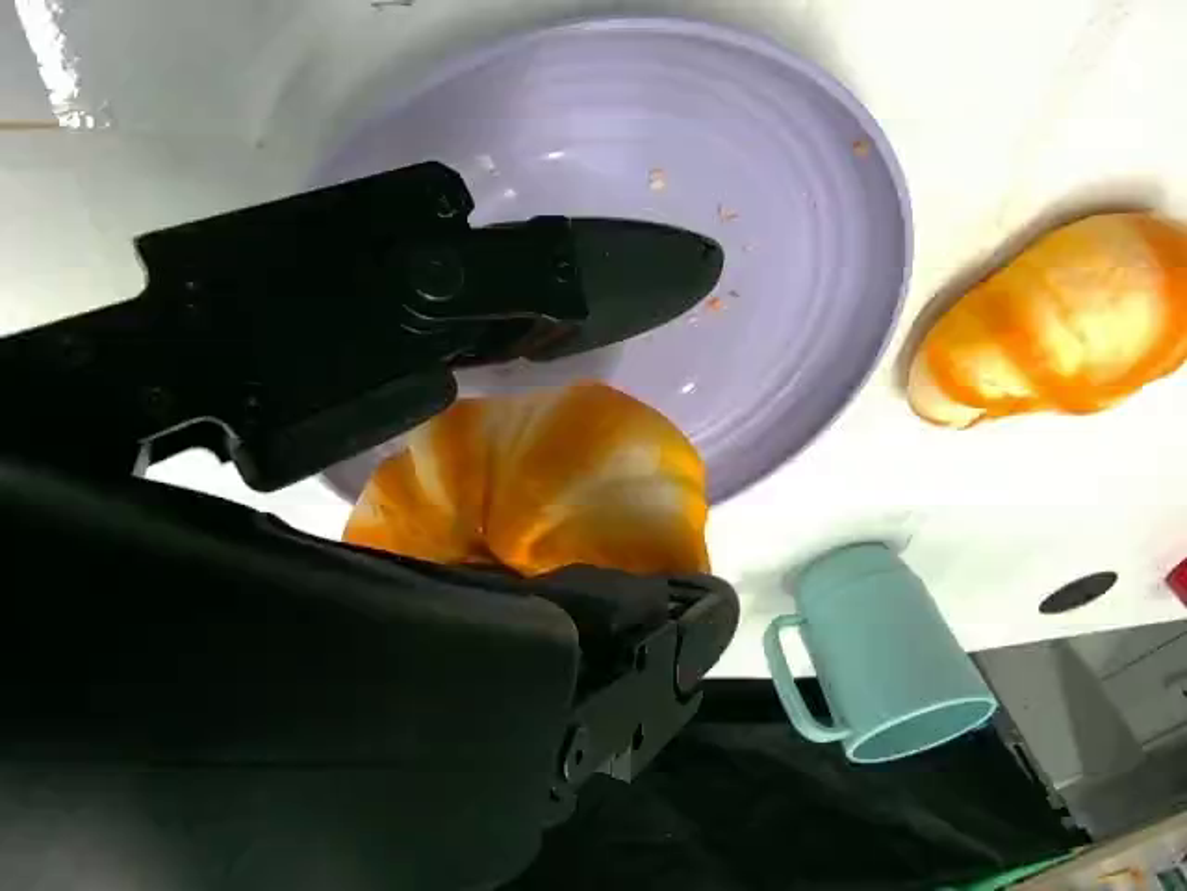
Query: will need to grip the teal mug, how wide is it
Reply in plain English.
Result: I'd say 9.5 cm.
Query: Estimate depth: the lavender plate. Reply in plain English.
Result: About 19.2 cm.
